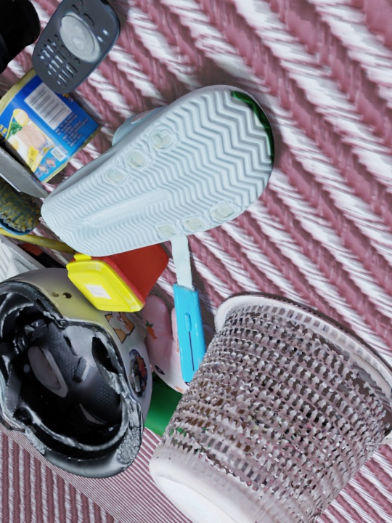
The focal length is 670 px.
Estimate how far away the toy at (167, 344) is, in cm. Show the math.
Endpoints: (155, 295), (170, 388)
Actual size ≈ 11.8 cm
Size in the image = √((170 − 155)² + (388 − 295)²) = 94 px
Distance from the camera = focal length × actual size ÷ size in the image = 670 × 11.8 ÷ 94 = 84.1 cm
